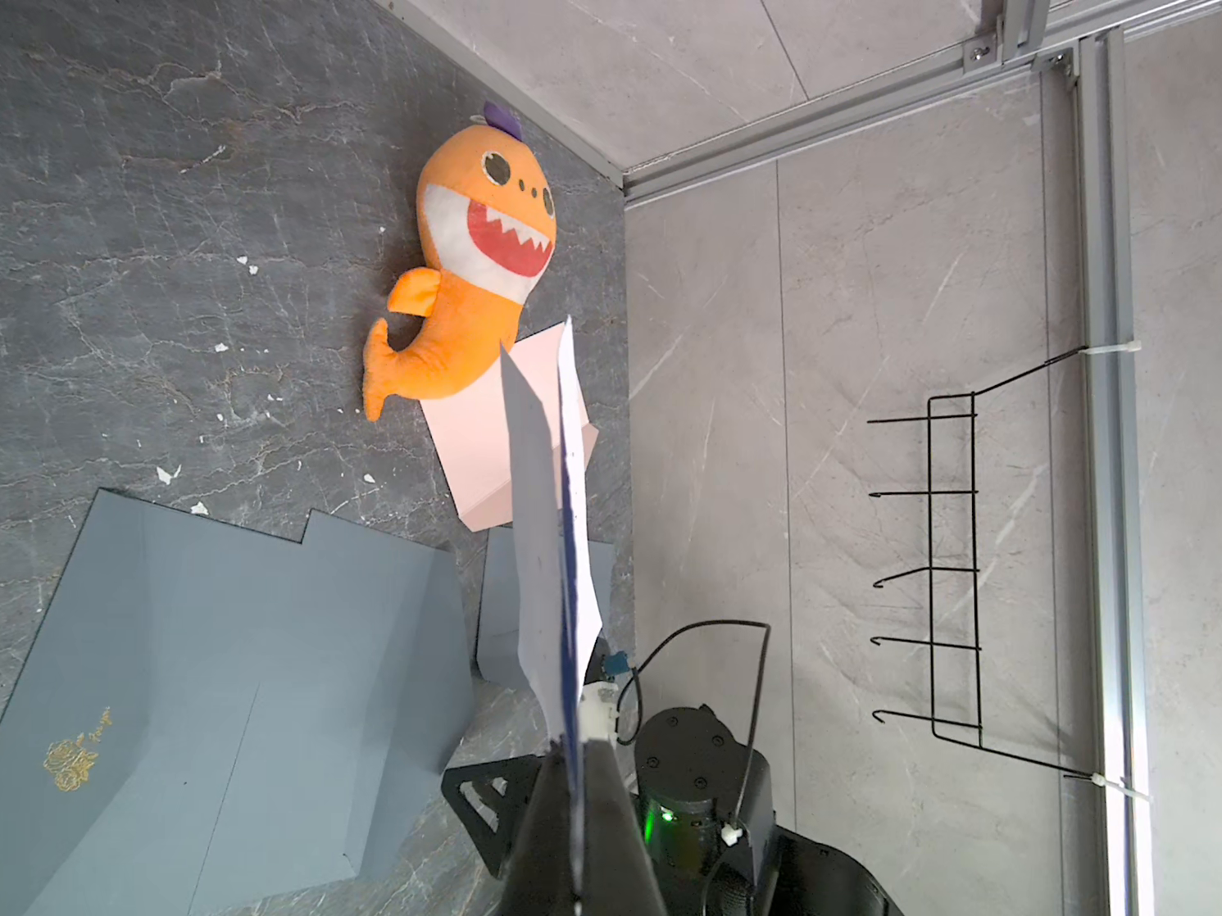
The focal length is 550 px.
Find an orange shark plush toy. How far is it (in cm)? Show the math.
Position in the image: (484, 199)
Edges: (426, 398), (517, 121)
Span in pixels = sqrt((517 - 426)^2 + (398 - 121)^2) = 292 px
True span: about 21.2 cm
Distance from the camera = focal length * true span / span in pixels = 550 * 21.2 / 292 = 39.9 cm
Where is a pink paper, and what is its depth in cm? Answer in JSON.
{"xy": [468, 428], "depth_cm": 48.4}
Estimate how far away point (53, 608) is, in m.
0.26
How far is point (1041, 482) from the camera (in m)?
0.55
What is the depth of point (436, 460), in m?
0.46
